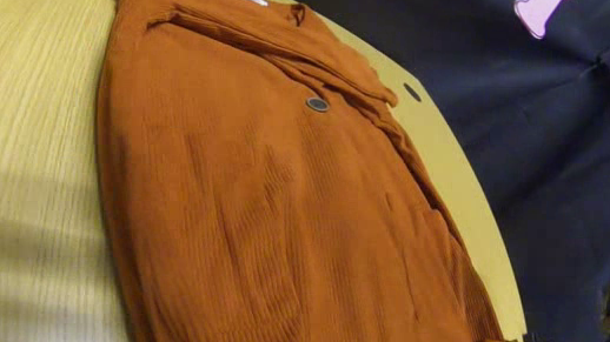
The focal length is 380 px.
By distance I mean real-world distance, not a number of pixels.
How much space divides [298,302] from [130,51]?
225 mm

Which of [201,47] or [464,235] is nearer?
[201,47]

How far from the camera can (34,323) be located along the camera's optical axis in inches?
4.59

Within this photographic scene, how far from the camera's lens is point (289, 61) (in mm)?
384

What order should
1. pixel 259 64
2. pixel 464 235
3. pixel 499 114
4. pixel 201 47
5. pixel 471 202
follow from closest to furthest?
pixel 201 47 < pixel 259 64 < pixel 464 235 < pixel 471 202 < pixel 499 114

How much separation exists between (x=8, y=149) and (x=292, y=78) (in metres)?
0.279

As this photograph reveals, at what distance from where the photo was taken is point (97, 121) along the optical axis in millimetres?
199

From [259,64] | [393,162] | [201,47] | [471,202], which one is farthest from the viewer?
[471,202]

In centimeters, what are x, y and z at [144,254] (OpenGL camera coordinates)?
(-7.4, -4.3, -15.9)

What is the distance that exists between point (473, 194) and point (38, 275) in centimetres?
70.0

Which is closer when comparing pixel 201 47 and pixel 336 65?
pixel 201 47

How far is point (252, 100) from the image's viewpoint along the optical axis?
30.1 centimetres

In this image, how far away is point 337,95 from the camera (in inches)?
16.40

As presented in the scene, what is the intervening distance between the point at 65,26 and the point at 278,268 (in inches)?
10.28

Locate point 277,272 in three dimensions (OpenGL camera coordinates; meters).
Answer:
(-0.015, -0.065, -0.206)

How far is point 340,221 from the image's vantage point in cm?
27.8

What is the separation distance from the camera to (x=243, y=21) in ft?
1.204

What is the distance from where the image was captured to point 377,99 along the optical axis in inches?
18.91

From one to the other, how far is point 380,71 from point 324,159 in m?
0.467

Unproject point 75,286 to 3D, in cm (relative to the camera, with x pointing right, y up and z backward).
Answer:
(-10.3, -5.7, -14.0)

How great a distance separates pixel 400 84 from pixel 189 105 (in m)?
0.593

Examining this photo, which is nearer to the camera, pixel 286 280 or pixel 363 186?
pixel 286 280

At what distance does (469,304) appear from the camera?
378mm
